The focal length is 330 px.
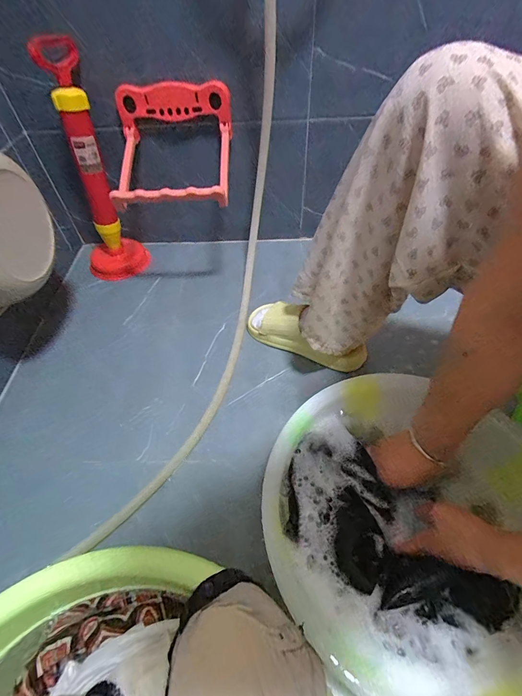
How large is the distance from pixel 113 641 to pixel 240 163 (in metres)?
0.840

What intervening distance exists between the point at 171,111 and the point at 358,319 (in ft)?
1.860

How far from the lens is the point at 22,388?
0.627 meters

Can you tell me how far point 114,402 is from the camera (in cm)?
60.7

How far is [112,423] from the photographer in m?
0.583

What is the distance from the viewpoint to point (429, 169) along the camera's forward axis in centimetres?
31.8

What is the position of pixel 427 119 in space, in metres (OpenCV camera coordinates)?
(0.153, -0.209, 0.299)

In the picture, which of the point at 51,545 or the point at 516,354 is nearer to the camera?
the point at 516,354

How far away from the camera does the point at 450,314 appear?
705 millimetres

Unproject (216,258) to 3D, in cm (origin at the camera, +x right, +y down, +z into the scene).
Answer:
(-12.0, -24.0, 87.2)

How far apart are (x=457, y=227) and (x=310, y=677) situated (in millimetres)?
435

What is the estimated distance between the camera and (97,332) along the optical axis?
2.319 ft

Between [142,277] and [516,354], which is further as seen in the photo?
[142,277]

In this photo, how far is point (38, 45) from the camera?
1.801ft

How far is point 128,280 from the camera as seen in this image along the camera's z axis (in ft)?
2.702

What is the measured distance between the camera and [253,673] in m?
0.261

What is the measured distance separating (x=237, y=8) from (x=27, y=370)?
2.623 feet

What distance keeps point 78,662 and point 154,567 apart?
10.0 cm

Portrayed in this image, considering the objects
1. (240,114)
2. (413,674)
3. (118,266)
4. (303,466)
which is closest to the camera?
(413,674)

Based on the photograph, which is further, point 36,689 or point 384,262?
point 384,262

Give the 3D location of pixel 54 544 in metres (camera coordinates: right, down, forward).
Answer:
(-0.302, 0.288, 0.478)

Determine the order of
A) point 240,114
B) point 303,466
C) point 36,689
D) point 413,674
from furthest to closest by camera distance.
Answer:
point 240,114 > point 303,466 > point 413,674 > point 36,689

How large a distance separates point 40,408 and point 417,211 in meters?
0.679
